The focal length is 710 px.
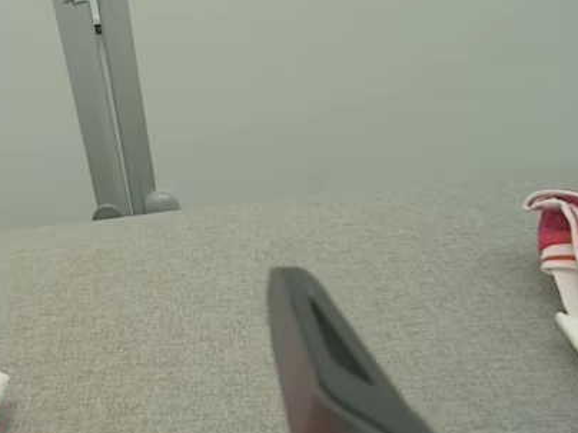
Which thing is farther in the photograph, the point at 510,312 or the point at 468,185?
the point at 468,185

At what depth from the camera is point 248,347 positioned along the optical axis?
32.7cm

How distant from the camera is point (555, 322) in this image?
344mm

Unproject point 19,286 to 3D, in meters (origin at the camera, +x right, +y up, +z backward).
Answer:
(-0.153, -0.041, -0.385)

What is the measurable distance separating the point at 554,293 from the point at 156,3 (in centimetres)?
43.8

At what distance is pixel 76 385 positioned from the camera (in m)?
0.304

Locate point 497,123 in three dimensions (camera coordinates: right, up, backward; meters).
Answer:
(0.188, 0.086, -0.735)

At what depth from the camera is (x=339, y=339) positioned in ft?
0.316

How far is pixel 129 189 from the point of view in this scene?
2.346ft

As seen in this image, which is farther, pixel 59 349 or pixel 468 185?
pixel 468 185

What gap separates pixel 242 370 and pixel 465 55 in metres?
0.480

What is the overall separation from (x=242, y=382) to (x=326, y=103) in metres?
0.444

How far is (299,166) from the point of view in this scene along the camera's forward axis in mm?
734

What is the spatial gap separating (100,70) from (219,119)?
0.414 ft

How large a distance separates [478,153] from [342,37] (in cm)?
17.8

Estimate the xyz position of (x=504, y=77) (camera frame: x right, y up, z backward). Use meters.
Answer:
(0.189, 0.126, -0.717)

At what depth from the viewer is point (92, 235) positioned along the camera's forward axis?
444 millimetres

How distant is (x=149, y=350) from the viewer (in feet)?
1.066

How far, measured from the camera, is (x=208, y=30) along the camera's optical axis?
2.185 ft

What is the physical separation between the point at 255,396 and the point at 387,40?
1.534ft

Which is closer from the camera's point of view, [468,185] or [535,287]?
[535,287]
